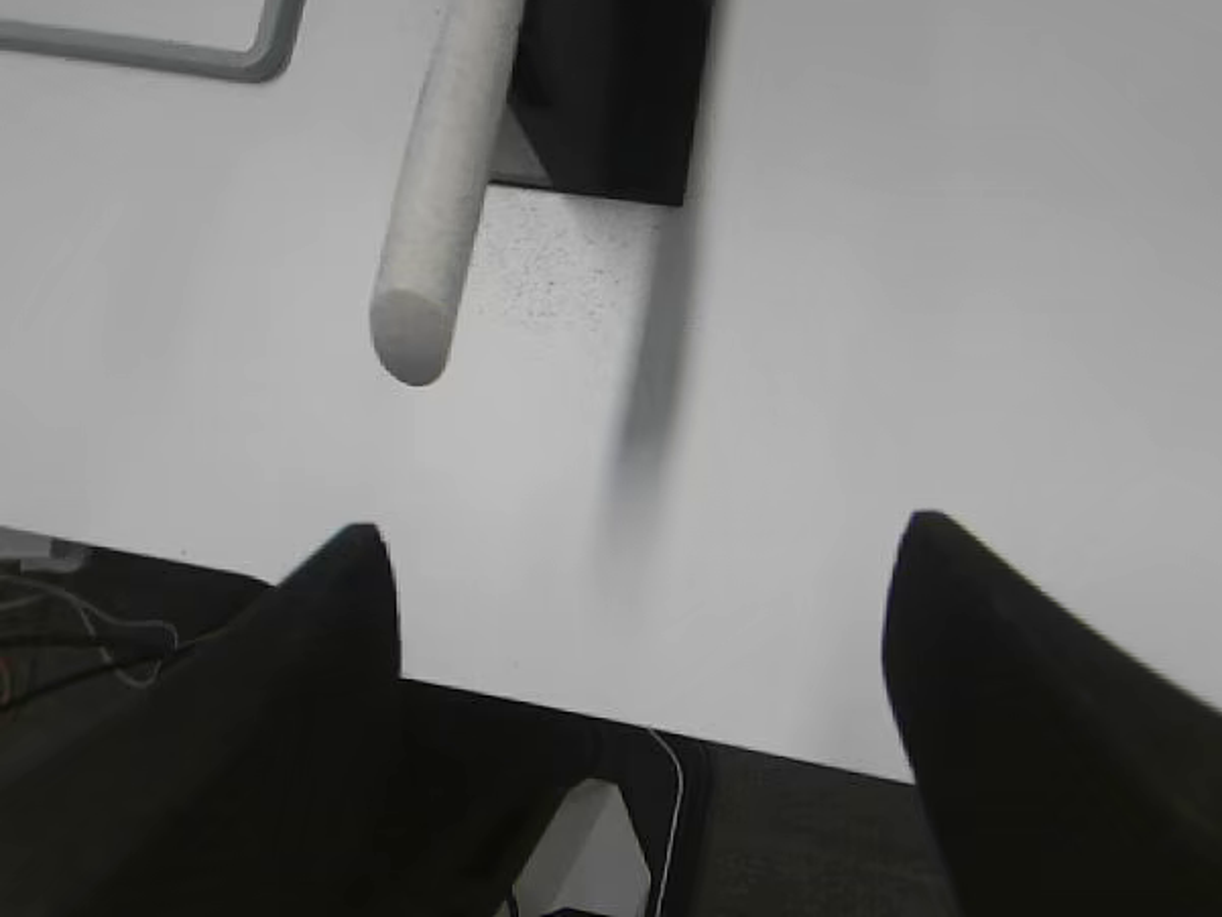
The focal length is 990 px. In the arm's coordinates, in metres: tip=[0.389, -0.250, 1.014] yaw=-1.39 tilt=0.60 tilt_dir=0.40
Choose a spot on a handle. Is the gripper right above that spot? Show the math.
Handle: pixel (462, 98)
Spot straight below the gripper: (734, 568)
Gap right in the picture ≈ -0.052 m
Gap up in the picture ≈ 0.108 m
Picture right, in the arm's axes = (cos(yaw), sin(yaw)) = (cos(-1.39), sin(-1.39)) = (0.180, -0.984)
Picture up, in the arm's axes = (-sin(yaw), cos(yaw)) = (0.984, 0.180)
Move = gap right × picture right + gap up × picture up = -0.052 × (0.180, -0.984) + 0.108 × (0.984, 0.180) = (0.097, 0.071) m
Goal = tip + move = (0.389, -0.250) + (0.097, 0.071) = (0.486, -0.179) m
Length of the move = √(0.097² + 0.071²) = 0.120 m
Lined up (within 0.02 m)? 0.120 ≥ 0.02, so no
